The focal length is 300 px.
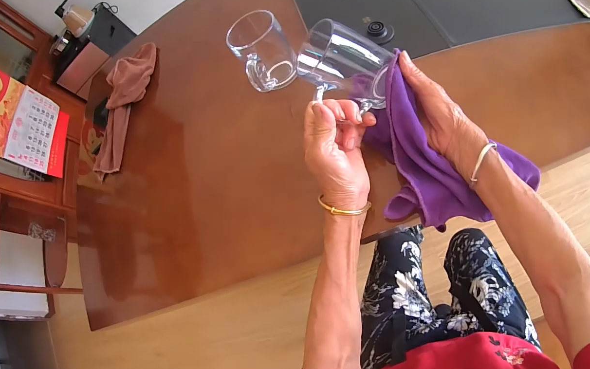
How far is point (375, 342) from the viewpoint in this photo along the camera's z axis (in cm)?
46.9

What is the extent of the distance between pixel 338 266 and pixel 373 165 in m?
0.182

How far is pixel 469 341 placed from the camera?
31.0 centimetres

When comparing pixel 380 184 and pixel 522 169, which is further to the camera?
pixel 380 184

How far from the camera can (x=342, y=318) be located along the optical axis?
31.8cm

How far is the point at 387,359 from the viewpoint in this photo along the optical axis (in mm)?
419

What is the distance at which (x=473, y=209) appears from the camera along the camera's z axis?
0.311 m

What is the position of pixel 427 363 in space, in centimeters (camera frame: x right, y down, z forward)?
(16.5, 23.5, 31.7)

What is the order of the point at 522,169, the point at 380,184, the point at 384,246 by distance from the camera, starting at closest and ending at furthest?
the point at 522,169, the point at 380,184, the point at 384,246

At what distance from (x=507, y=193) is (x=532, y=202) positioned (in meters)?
0.030

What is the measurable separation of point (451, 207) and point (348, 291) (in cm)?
15.9

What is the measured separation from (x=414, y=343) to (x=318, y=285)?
0.772ft

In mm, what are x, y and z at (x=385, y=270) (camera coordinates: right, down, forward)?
(175, 168, 556)

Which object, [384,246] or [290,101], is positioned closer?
[290,101]

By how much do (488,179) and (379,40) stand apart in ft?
0.948

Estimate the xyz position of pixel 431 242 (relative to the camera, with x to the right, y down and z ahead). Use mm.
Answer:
(468, 198, 955)

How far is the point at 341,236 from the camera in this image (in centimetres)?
32.3

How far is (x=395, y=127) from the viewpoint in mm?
323

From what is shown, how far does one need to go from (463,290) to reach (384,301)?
0.520 ft

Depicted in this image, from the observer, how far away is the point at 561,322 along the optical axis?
0.584 feet

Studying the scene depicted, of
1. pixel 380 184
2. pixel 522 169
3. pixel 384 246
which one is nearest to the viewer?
pixel 522 169

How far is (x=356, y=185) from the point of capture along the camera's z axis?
0.319 meters
